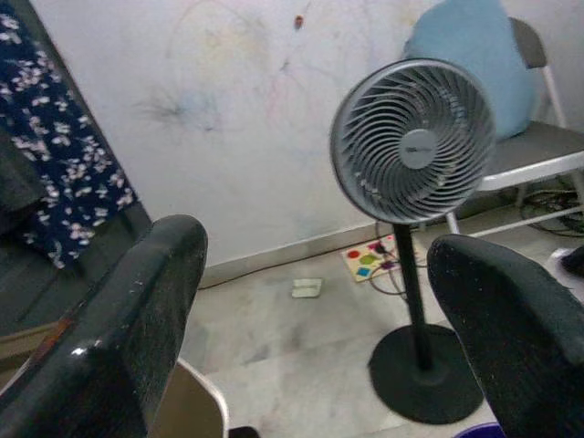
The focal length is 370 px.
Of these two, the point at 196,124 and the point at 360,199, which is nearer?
the point at 360,199

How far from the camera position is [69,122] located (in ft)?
3.131

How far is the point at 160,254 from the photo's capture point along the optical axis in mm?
73

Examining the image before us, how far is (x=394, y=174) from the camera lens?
595 mm

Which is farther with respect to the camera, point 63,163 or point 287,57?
point 287,57

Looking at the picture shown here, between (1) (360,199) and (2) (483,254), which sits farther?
(1) (360,199)

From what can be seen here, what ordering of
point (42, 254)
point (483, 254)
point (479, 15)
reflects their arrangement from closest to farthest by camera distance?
point (483, 254), point (42, 254), point (479, 15)

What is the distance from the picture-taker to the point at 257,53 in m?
1.136

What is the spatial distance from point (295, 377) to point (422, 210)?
0.652 meters

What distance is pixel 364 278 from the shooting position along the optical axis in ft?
4.192

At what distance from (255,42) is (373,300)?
881 mm

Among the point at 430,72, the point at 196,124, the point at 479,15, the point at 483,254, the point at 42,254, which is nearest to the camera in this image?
the point at 483,254

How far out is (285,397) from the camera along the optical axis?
3.253ft

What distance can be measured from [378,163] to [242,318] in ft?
2.840

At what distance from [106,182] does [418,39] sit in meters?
0.976

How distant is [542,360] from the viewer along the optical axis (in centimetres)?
6.2

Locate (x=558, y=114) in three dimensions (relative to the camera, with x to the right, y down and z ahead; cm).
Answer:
(78.7, -31.0, 109.3)

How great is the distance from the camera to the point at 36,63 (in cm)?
88.9

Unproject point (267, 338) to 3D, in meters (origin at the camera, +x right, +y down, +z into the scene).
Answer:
(-0.080, 0.376, 1.173)

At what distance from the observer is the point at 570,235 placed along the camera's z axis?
1198 millimetres

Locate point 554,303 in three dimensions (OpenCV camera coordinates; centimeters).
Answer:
(4.5, 1.5, 6.4)

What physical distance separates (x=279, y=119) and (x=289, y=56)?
0.198 meters

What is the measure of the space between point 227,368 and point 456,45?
1.145 m
